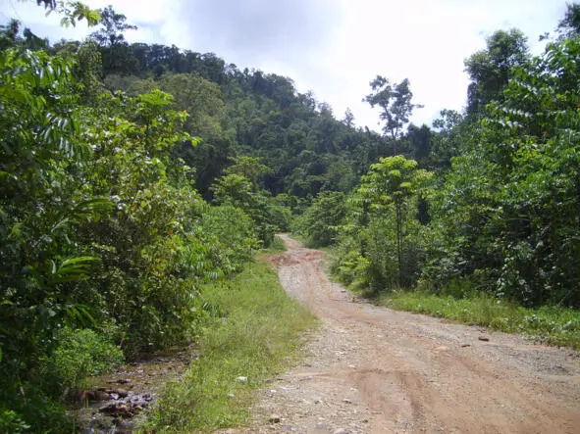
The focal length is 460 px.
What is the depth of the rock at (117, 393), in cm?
511.3
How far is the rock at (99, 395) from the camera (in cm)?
491.4
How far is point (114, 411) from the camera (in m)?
4.588
